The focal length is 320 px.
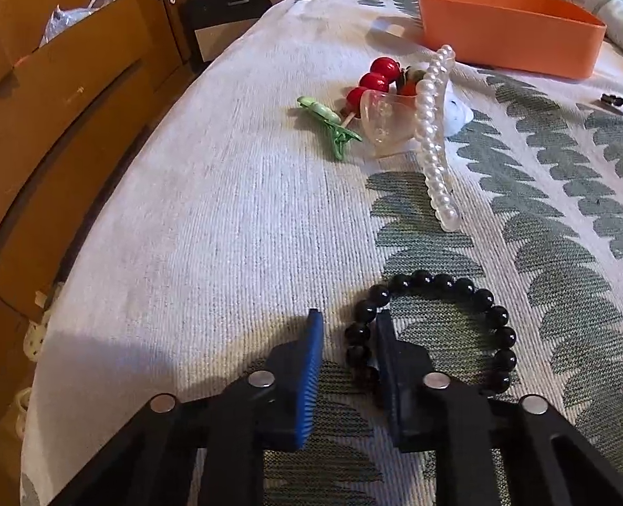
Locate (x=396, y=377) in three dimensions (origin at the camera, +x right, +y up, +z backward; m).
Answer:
(0.022, -0.033, -0.080)

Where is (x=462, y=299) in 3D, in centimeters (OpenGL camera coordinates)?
(6.1, -1.9, -12.1)

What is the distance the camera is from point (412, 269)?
0.132m

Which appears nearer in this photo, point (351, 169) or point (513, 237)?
point (513, 237)

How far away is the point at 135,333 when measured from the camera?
0.126 meters

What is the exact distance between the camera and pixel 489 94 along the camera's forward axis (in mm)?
203

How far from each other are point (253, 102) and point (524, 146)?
197 mm

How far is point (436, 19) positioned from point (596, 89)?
183 millimetres

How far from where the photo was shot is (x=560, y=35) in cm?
17.2

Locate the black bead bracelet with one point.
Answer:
(440, 332)

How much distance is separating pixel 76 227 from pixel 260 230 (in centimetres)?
81.6

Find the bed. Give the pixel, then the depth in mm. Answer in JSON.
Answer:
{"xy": [217, 221], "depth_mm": 153}

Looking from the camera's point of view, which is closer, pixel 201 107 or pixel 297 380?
pixel 297 380

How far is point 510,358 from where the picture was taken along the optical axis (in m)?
0.101

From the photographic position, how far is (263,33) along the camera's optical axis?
355 millimetres

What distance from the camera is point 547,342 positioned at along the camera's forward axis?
0.104m

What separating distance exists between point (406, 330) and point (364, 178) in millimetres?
80

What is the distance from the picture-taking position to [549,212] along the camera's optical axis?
137 millimetres

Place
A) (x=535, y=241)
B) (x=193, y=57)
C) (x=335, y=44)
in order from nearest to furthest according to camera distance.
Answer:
(x=535, y=241) → (x=335, y=44) → (x=193, y=57)
